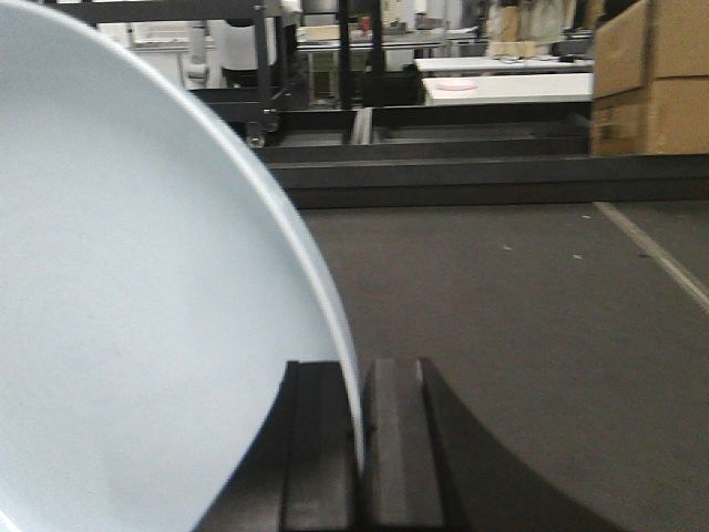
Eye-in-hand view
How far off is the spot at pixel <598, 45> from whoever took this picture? 1144 millimetres
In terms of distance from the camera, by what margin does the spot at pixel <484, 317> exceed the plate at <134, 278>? 514 millimetres
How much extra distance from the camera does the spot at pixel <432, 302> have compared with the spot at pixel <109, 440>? 554 millimetres
